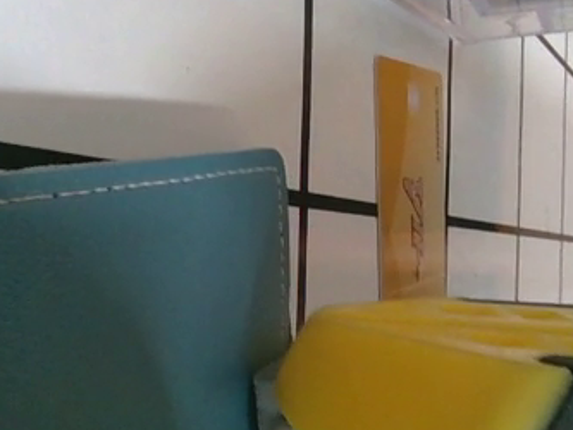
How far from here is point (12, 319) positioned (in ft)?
0.259

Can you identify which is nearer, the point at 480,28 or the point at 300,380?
the point at 300,380

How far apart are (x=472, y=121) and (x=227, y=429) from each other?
20.2cm

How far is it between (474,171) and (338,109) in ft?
0.378

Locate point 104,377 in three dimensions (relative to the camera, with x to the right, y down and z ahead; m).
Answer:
(-0.024, 0.021, 0.086)

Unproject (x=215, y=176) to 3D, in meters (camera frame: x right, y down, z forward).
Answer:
(-0.011, -0.006, 0.105)

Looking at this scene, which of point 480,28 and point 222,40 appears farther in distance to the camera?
point 480,28

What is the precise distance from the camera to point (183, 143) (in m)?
0.126

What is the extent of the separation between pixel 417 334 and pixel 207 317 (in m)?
0.030

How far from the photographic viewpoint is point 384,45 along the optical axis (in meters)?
0.204

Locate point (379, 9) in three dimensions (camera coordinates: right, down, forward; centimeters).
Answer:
(2.6, -5.8, 20.1)

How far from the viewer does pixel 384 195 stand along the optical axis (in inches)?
7.99

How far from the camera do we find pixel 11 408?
79 millimetres

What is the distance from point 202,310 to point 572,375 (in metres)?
0.048

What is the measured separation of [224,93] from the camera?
0.137 meters

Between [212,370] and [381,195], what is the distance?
0.111 m

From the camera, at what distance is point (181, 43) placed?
12.6 cm

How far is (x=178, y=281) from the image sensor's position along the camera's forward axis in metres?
0.095

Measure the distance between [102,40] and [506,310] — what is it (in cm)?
8.2

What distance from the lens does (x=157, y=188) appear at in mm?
94

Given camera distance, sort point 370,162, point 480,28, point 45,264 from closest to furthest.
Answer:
point 45,264, point 370,162, point 480,28

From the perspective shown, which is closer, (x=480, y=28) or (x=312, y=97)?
(x=312, y=97)

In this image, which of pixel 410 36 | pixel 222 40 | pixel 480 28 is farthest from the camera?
pixel 480 28
